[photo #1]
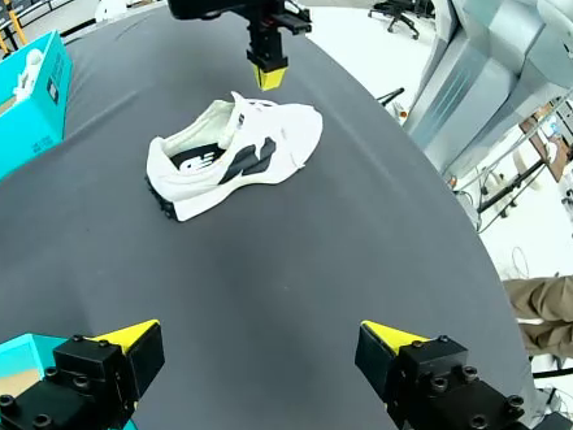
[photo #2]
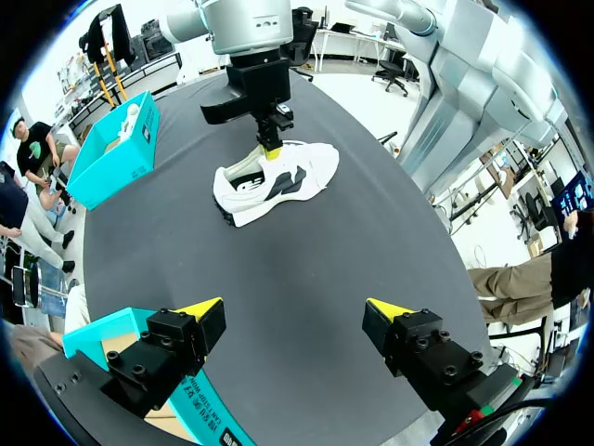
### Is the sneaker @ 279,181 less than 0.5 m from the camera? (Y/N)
Y

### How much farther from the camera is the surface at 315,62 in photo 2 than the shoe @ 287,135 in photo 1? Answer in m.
2.026 m

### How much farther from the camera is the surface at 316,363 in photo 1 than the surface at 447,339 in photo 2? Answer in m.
0.265 m

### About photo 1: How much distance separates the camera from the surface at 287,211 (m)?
around 0.406 m

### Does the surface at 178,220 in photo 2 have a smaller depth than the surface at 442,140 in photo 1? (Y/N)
Y

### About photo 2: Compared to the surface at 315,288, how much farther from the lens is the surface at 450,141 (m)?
around 0.163 m

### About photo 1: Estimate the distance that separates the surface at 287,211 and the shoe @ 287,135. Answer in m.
around 0.112 m

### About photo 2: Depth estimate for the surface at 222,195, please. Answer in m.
around 0.316 m

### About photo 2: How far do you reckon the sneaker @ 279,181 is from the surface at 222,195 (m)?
around 0.106 m

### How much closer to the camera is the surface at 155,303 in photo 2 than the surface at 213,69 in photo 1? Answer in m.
0.232 m

